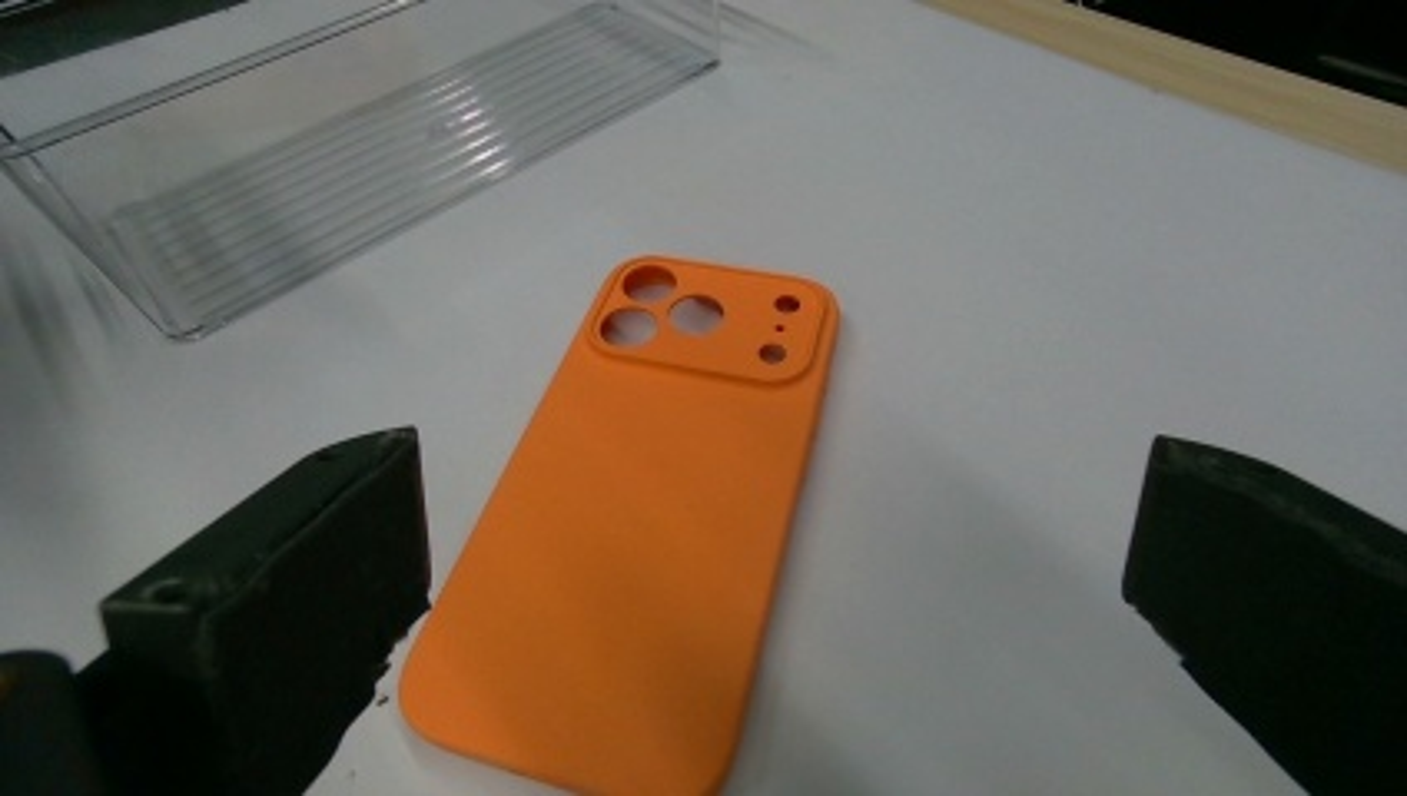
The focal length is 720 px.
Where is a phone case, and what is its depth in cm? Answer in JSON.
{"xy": [648, 512], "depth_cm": 17.9}
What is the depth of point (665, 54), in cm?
34.1
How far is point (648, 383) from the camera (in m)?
0.20
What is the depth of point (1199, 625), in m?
0.08
